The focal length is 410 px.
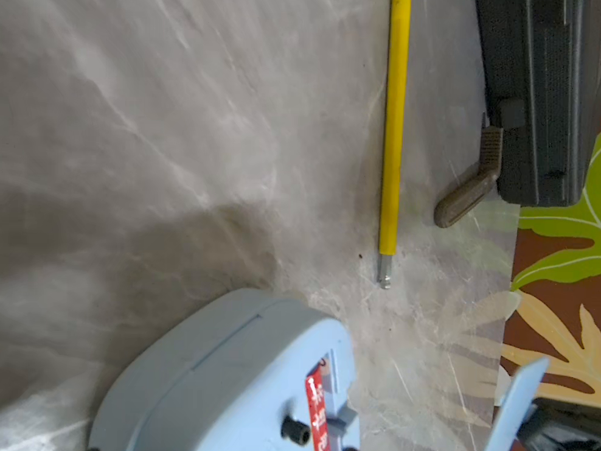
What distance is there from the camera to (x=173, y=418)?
0.10 m

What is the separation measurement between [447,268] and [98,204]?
1.037 feet

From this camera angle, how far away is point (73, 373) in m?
0.10

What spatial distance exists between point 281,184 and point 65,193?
0.301 feet

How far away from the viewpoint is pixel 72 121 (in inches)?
3.82

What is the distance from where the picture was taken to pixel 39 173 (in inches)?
3.59

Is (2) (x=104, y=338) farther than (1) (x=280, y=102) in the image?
No

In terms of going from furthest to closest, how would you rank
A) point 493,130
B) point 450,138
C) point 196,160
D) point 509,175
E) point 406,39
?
point 509,175 > point 493,130 > point 450,138 > point 406,39 > point 196,160

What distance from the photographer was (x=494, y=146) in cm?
39.5

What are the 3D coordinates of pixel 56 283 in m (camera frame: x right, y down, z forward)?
(-0.064, 0.014, 0.097)

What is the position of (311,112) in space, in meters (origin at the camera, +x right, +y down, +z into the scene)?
(0.003, -0.045, 0.185)

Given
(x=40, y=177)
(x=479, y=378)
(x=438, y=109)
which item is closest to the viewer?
(x=40, y=177)

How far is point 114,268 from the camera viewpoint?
0.11 m

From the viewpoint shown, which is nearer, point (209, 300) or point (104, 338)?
point (104, 338)

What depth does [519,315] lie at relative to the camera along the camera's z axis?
639 millimetres

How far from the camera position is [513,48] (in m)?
0.35

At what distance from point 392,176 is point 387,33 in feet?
0.23

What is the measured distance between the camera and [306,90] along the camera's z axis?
0.18m

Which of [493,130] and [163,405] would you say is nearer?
[163,405]

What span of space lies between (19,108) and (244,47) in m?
0.08

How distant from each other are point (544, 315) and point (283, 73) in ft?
1.93

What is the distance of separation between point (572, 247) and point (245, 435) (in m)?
0.61

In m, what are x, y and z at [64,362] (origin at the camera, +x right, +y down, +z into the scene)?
(-0.064, 0.035, 0.100)
